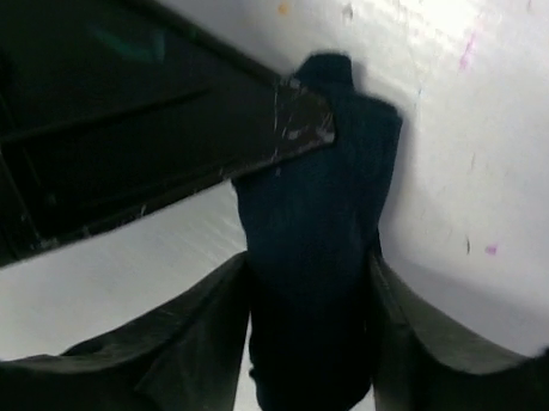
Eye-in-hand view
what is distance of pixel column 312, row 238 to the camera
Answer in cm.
12.9 centimeters.
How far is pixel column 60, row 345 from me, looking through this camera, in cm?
23.2 centimeters.
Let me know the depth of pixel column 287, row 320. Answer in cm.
13.1 centimeters.
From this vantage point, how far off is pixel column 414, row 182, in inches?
5.5 inches.
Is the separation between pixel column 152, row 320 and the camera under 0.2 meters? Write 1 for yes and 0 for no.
1
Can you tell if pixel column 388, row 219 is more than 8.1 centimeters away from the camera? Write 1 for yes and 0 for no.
1
